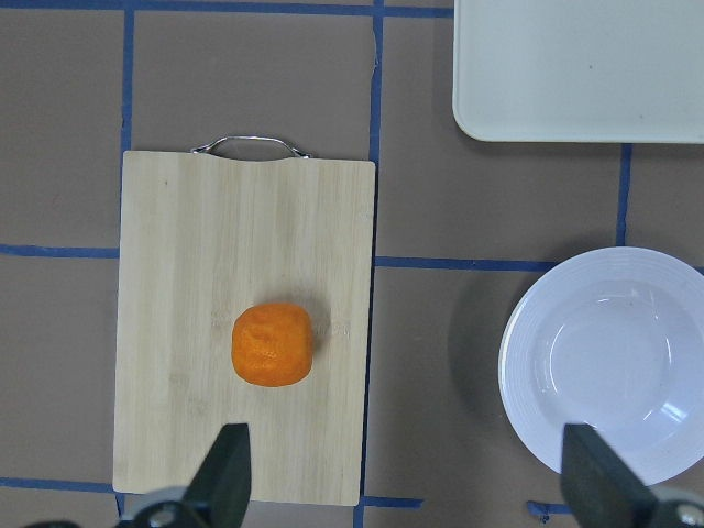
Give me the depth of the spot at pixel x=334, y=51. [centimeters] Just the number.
48.9
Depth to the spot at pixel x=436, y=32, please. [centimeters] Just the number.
48.6
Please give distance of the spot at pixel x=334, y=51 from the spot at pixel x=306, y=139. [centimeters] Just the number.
8.8
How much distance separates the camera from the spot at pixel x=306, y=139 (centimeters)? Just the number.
49.4
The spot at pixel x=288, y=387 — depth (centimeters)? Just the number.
49.6
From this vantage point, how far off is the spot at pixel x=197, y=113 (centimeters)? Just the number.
49.5
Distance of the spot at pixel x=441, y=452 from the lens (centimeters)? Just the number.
50.7
